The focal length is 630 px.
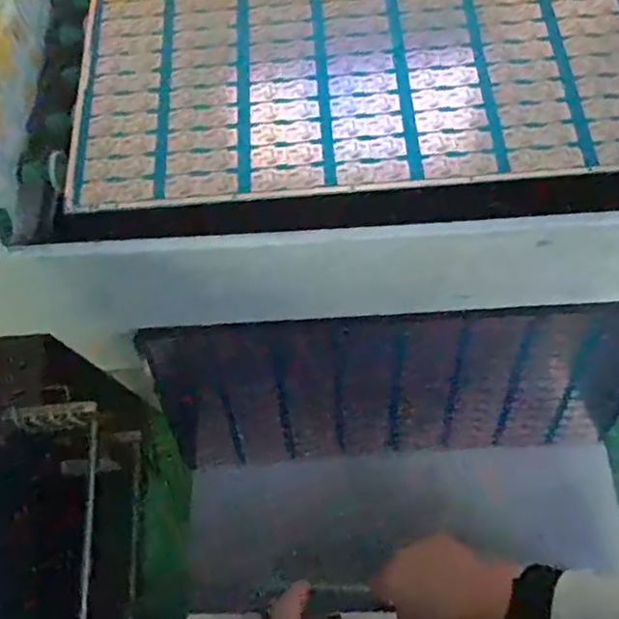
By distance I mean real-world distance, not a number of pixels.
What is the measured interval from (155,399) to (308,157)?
1.312ft

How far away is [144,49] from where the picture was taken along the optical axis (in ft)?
1.95

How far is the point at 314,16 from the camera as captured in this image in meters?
0.60

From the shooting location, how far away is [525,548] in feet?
2.96

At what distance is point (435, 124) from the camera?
1.763 feet

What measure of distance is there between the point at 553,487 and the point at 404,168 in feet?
1.91

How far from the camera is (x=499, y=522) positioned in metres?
0.91

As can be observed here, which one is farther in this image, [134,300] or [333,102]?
[134,300]

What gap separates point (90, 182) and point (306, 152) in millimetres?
188

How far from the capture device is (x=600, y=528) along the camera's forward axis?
88.3 centimetres

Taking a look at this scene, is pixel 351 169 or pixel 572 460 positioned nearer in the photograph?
pixel 351 169

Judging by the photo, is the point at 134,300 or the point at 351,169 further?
the point at 134,300

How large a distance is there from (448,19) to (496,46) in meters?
0.06

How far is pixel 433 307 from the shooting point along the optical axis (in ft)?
2.37

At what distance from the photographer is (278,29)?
59.1cm

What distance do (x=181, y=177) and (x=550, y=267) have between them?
377mm

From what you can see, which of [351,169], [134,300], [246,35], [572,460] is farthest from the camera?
[572,460]

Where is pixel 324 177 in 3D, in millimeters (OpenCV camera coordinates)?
(14, -114, 530)

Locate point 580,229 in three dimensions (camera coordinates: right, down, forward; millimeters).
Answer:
(230, -69, 525)

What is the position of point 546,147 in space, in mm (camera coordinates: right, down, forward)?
(201, -139, 520)

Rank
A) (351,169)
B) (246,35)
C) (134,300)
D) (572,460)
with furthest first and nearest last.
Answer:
1. (572,460)
2. (134,300)
3. (246,35)
4. (351,169)

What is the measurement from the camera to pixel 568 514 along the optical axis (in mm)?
890

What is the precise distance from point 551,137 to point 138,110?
14.49 inches
